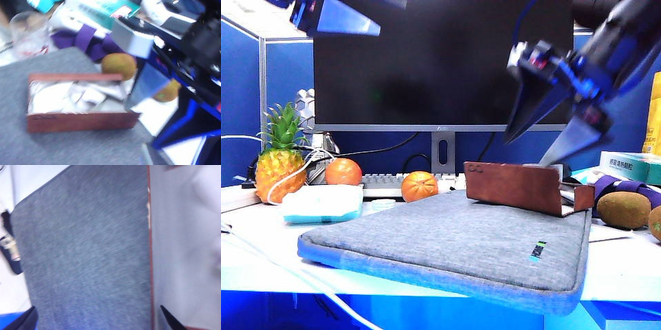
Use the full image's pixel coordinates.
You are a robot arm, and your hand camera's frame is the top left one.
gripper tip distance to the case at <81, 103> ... 12.2 in
